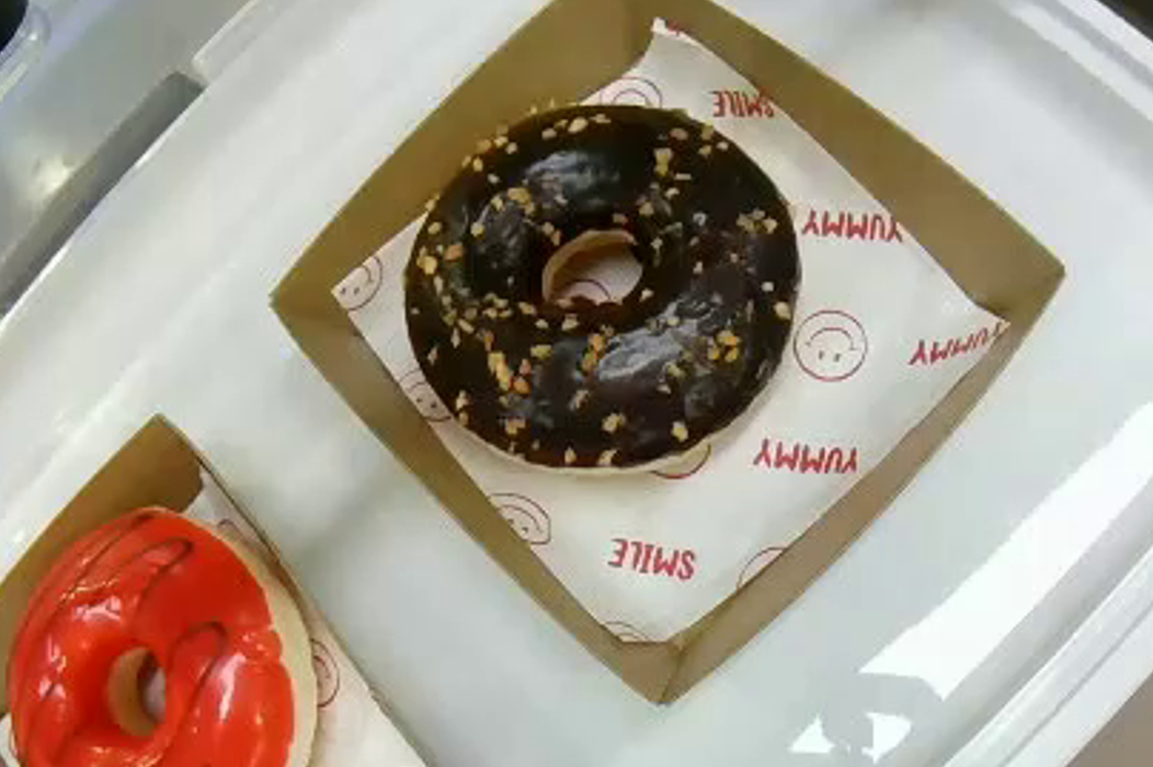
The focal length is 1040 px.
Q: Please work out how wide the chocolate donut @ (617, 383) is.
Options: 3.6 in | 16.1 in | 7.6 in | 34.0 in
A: 3.6 in
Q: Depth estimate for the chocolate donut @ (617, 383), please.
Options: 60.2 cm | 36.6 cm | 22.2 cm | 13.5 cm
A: 22.2 cm
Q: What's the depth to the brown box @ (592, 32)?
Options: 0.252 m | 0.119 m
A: 0.252 m
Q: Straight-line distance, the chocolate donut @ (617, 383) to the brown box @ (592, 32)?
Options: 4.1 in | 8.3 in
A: 4.1 in
